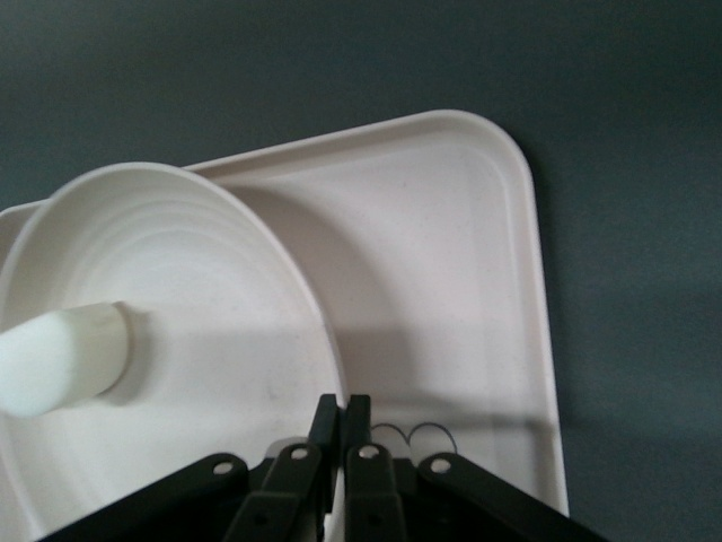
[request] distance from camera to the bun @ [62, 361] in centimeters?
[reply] Roughly 18.0 cm.
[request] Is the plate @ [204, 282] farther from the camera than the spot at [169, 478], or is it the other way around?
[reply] My answer is the plate @ [204, 282].
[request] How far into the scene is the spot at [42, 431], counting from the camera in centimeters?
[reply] Approximately 21.5 cm.
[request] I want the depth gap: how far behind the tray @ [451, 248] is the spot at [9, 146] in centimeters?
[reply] Roughly 9.0 cm.
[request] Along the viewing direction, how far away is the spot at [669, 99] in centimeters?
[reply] The camera is 15.1 cm from the spot at [669, 99].
